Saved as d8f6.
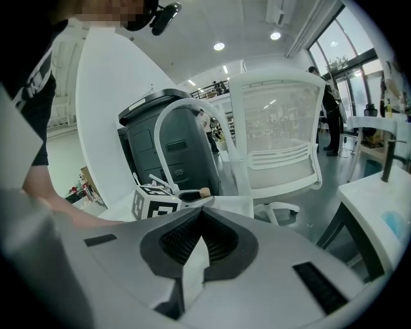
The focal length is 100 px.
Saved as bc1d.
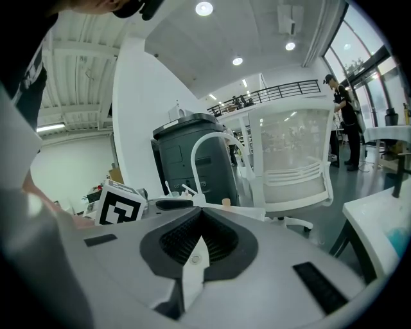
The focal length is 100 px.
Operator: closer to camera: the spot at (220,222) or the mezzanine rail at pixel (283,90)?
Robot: the spot at (220,222)
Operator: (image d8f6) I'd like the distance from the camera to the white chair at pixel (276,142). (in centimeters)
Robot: approximately 35.0 cm
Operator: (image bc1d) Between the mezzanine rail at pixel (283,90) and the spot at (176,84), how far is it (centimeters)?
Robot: approximately 494.1 cm
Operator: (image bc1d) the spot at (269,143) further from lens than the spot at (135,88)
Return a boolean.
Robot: false
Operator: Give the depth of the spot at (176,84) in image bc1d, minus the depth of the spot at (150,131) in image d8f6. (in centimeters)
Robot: 172.8 cm
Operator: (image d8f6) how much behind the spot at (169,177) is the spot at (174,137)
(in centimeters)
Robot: approximately 23.6 cm
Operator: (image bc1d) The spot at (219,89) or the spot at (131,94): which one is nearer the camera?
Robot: the spot at (131,94)
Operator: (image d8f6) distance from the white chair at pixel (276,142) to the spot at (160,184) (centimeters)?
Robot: approximately 48.6 cm
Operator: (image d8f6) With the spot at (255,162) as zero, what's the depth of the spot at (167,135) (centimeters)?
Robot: approximately 12.6 cm
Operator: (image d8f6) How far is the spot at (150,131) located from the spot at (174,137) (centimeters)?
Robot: approximately 16.0 cm
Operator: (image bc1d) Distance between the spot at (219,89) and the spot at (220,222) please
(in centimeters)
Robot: approximately 669.0 cm
